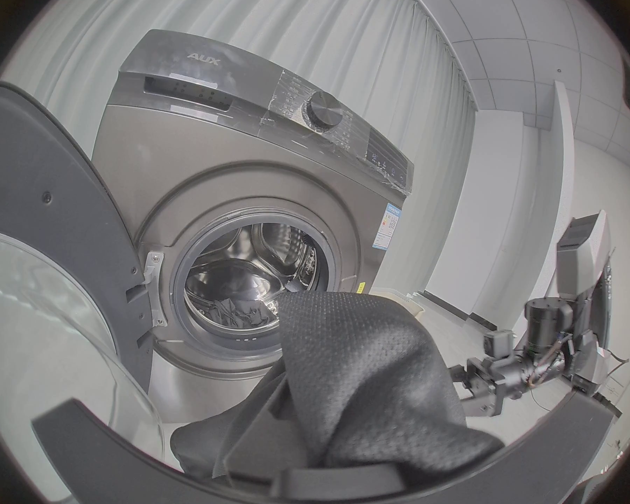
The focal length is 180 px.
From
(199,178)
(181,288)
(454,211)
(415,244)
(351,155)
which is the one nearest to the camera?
(199,178)

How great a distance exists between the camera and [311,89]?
8.94 inches

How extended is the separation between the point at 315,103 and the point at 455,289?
8.657ft

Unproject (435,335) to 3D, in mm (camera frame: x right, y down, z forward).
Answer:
(1044, 726, 1304)

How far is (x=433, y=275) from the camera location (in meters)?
2.224

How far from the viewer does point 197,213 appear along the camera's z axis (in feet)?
0.745

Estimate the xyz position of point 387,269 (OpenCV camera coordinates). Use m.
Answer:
(0.647, 0.153, 1.547)

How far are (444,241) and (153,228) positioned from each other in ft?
8.968

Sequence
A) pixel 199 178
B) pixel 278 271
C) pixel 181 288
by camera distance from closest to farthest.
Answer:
pixel 199 178 < pixel 181 288 < pixel 278 271

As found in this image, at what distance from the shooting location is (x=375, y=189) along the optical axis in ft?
1.190

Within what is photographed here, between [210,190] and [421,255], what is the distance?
2.099 metres

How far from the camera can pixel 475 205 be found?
1.839 m

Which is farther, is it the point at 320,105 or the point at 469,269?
the point at 469,269

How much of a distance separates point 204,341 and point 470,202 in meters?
2.892

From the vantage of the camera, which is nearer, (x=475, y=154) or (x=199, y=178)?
(x=199, y=178)

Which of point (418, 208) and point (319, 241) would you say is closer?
point (319, 241)

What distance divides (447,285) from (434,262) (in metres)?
0.361

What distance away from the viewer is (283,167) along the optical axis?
0.847ft

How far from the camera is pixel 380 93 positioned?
2.863 feet

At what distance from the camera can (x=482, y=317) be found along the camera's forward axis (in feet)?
5.724

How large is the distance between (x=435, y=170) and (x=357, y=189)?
1.650 meters

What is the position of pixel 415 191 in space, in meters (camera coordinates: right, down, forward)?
(0.846, -0.514, 1.363)

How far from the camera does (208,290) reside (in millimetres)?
586
